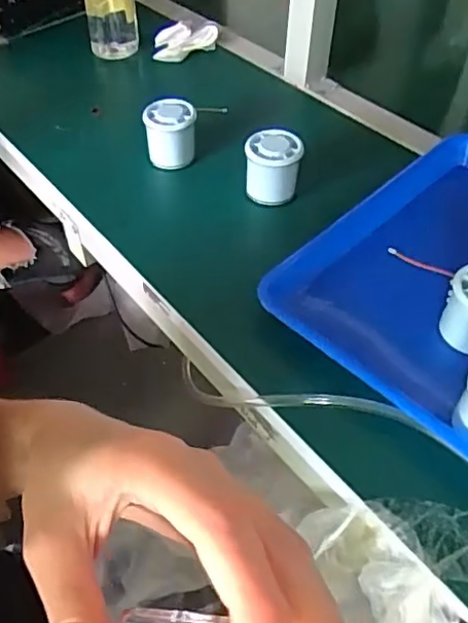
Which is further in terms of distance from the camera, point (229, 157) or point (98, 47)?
point (98, 47)

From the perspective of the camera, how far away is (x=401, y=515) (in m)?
0.432

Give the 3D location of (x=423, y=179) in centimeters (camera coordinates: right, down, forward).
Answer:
(19.4, -13.9, 64.0)

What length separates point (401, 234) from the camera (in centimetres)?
63.3

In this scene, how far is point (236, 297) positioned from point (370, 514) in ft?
0.738

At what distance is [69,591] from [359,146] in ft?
1.976

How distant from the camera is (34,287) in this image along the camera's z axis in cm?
141.9

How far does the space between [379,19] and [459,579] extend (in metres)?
1.051

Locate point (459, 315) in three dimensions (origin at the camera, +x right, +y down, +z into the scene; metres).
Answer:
(0.176, 0.001, 0.498)

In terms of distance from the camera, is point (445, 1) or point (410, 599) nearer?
point (410, 599)

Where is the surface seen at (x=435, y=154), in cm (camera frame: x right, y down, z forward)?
(20.8, -16.6, 64.6)

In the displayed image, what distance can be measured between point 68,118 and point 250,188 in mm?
277

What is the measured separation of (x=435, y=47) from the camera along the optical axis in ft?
3.712

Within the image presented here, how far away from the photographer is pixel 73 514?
194 millimetres

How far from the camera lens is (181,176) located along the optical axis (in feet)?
2.175

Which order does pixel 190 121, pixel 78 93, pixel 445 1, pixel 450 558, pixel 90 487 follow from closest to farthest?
pixel 90 487 < pixel 450 558 < pixel 190 121 < pixel 78 93 < pixel 445 1

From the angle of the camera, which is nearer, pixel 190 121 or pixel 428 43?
pixel 190 121

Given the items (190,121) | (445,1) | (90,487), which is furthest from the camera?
(445,1)

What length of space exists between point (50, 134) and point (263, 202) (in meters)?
0.294

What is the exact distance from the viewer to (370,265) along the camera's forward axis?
0.612 m

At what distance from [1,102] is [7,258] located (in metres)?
0.289

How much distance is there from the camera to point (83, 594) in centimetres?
18.1

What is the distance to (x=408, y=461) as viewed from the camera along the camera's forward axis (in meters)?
0.467
